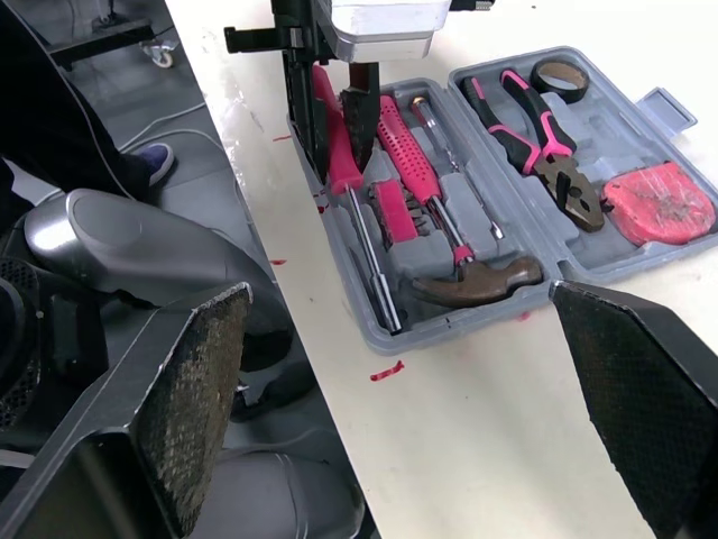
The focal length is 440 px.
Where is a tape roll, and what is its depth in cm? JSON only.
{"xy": [562, 78], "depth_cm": 33.4}
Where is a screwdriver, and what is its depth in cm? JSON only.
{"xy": [344, 176], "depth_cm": 27.1}
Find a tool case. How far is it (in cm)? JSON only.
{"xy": [622, 135], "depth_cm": 30.9}
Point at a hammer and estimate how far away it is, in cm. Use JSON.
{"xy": [482, 285], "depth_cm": 24.5}
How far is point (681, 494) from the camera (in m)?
0.062
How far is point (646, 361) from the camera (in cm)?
6.8
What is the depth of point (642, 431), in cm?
7.0
